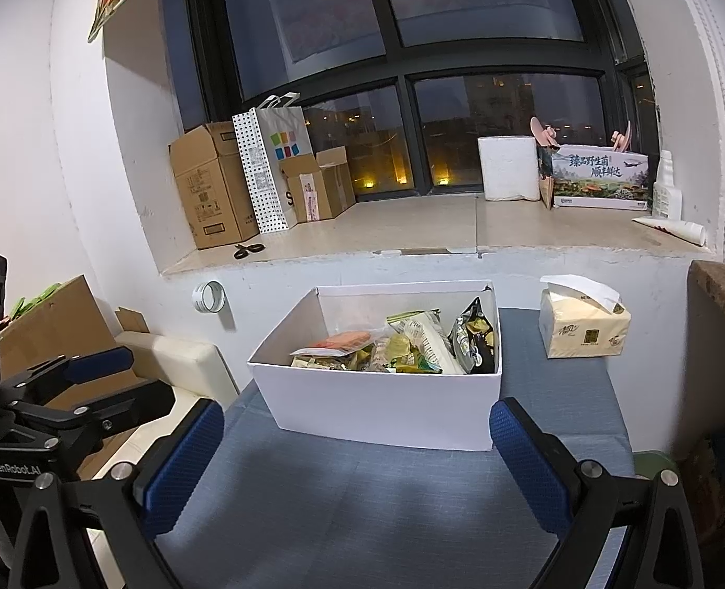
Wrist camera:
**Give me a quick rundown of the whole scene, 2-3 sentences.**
A table with a blue-grey cover holds an open white box of packaged items and a tissue pack, with dark robot gripper parts in the foreground. Behind it is a window sill with cardboard boxes, a paper bag, scissors and some bottles or tubes. It looks dark outside, with a few warm lights visible through the glass.

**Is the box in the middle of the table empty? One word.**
No

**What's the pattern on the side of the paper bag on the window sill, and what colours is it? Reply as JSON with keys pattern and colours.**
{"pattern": "dots", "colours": ["black", "white"]}

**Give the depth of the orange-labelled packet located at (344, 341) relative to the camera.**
Approximately 44.5 cm

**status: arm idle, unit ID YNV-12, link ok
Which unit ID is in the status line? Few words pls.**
Unit ID YNV-12

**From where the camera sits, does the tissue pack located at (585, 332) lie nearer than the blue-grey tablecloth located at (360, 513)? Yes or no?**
No

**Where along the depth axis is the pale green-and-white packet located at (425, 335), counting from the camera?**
Approximately 40.5 cm

